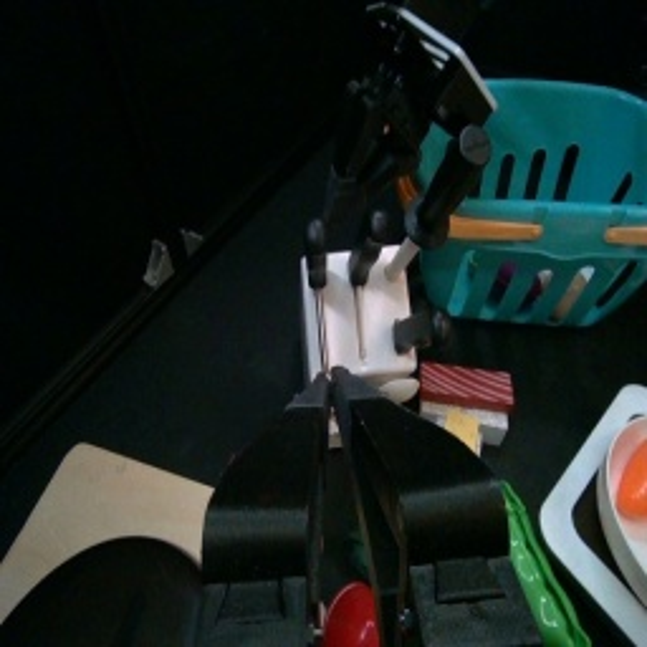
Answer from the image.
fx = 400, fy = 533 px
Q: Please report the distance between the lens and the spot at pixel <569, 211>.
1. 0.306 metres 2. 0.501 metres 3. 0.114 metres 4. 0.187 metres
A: 1.
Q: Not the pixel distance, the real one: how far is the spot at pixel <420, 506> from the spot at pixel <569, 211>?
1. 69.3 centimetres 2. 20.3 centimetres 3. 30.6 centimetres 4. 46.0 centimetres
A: 3.
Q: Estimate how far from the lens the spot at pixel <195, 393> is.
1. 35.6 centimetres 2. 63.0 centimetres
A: 1.
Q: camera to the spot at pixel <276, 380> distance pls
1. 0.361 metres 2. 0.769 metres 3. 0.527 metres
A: 1.
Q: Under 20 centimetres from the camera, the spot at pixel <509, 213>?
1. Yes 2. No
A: 2.
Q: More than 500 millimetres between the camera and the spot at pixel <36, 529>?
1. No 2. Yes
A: 1.
